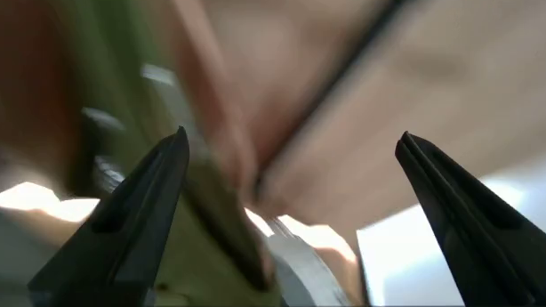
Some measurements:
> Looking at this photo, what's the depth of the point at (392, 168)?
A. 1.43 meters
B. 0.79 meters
B.
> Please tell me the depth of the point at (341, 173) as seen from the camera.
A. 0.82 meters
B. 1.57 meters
A.
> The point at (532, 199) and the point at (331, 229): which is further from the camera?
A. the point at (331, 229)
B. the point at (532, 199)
A.
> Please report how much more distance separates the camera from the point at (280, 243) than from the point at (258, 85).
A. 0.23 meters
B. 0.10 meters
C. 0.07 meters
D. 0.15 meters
A.
